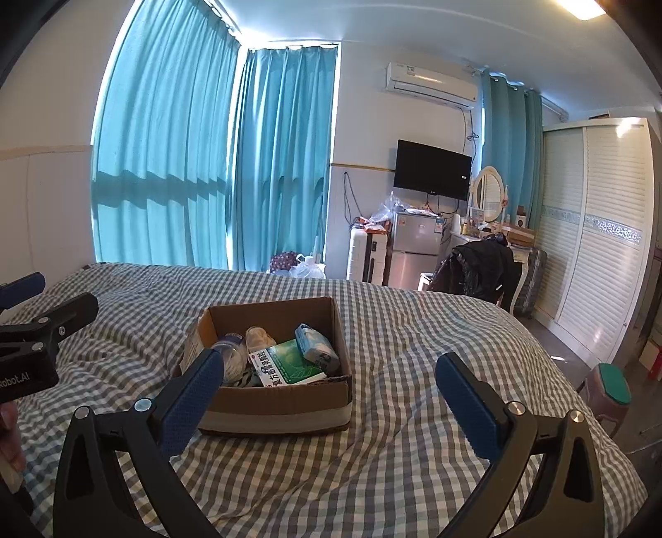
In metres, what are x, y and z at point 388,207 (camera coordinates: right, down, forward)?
(0.480, -0.589, 2.026)

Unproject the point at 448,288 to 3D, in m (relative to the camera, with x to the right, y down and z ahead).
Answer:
(0.648, 0.055, 1.305)

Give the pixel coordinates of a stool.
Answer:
(612, 385)

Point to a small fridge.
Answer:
[414, 244]

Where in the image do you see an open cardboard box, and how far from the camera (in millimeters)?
(290,404), 255 millimeters

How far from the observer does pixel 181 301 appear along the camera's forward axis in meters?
0.571

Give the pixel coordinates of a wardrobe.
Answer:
(596,232)

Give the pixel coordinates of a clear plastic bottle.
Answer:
(232, 352)

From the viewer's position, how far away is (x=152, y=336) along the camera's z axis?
409 millimetres

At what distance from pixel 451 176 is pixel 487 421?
240.6 cm

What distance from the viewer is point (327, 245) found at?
91.96 inches

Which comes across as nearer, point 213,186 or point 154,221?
point 154,221

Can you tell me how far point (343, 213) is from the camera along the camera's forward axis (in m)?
2.239

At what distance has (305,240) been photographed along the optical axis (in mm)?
2449

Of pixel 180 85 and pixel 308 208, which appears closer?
pixel 180 85

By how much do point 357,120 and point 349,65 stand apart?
24.06 inches

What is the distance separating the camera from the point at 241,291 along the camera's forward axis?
63.5 cm

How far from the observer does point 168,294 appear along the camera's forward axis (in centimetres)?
58.8

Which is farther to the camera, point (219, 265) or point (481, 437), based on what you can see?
point (219, 265)

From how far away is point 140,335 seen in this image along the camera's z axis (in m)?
0.392

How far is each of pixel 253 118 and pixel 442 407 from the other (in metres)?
2.569

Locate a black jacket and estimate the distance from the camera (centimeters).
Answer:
[480, 269], 115.4 centimeters

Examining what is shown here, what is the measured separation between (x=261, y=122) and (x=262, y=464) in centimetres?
252.3
